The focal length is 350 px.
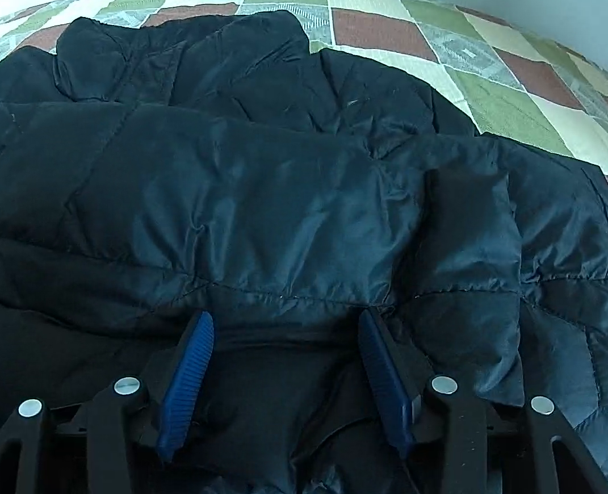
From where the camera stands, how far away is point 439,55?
29.0cm

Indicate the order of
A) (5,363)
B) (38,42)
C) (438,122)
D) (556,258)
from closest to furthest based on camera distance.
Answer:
(5,363) → (556,258) → (438,122) → (38,42)

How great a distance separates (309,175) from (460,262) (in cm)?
6.3

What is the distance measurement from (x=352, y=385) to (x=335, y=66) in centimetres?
18.0

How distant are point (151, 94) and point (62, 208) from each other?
10.1 centimetres

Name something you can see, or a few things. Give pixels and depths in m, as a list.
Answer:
- cover [566,91]: 0.310 m

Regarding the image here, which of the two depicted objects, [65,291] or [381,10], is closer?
[65,291]

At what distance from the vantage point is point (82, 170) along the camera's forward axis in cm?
11.9

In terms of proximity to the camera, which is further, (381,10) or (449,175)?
(381,10)

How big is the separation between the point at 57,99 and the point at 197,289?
174 mm

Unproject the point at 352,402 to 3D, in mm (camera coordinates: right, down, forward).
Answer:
(15, 47, 97)

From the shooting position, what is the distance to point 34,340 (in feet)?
0.325

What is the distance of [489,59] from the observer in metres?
0.312

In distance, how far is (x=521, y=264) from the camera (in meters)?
0.121

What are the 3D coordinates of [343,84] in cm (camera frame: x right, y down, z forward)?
(2.4, -9.3, 18.2)

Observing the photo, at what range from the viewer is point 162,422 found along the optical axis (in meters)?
0.063

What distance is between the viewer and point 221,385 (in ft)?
0.333

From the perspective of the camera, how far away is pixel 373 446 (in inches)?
3.38
